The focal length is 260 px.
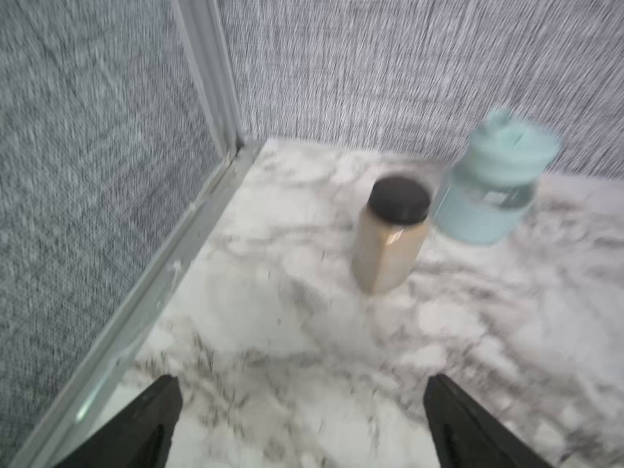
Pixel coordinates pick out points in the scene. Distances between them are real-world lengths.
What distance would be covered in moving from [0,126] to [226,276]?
0.643 ft

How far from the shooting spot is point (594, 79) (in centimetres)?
33.6

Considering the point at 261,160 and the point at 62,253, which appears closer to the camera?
the point at 62,253

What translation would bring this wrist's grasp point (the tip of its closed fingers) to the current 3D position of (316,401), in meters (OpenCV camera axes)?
(0.008, 0.068, 0.105)

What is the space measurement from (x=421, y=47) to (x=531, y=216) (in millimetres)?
235

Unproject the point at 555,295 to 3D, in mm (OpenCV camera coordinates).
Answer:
(227, 54, 257)

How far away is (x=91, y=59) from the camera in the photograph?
0.746ft

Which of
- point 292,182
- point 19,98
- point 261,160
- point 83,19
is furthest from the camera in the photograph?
point 261,160

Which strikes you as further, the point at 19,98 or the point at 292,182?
the point at 292,182

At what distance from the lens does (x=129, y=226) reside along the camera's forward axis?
0.29 metres

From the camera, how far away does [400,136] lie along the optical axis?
410mm

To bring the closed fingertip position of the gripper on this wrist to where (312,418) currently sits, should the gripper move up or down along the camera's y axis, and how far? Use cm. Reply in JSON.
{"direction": "down", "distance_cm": 7.6}

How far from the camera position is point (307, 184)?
13.90 inches

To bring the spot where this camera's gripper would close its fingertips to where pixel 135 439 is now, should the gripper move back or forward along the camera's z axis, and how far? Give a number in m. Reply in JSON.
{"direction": "back", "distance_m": 0.028}

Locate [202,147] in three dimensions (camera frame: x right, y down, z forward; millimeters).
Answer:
(-170, -125, 396)

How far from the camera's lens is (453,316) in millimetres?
243

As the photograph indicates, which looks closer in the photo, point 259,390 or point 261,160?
point 259,390

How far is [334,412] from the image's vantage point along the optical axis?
0.638ft

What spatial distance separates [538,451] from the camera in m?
0.18

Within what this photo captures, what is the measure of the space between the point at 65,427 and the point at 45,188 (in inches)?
7.32

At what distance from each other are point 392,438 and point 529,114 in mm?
413

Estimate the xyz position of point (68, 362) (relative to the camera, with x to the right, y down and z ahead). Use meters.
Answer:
(-0.235, 0.116, 0.236)

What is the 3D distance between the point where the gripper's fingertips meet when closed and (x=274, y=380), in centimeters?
12.9

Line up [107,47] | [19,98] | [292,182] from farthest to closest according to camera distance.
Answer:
[292,182] > [107,47] > [19,98]

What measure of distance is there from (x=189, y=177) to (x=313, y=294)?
0.26 metres

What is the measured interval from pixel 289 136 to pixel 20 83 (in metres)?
0.32

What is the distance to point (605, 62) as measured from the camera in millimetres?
325
